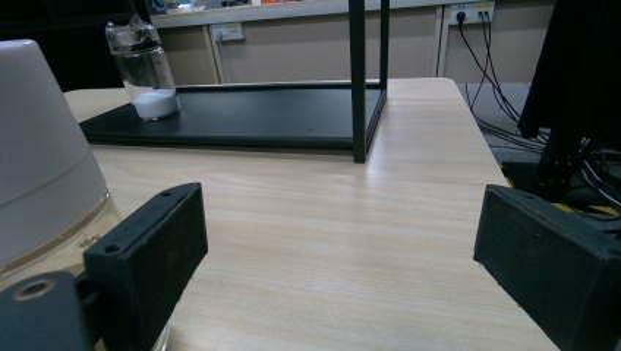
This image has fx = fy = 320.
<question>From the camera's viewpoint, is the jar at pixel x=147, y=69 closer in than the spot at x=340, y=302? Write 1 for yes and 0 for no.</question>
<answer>0</answer>
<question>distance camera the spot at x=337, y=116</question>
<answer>Approximately 0.365 m.</answer>
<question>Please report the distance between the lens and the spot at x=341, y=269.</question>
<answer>Approximately 0.176 m.</answer>
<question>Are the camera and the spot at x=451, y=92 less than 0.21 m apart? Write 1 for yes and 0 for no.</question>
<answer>0</answer>
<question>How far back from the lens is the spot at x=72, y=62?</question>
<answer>Approximately 1.406 m.</answer>
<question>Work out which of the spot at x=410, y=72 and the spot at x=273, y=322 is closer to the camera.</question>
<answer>The spot at x=273, y=322.</answer>
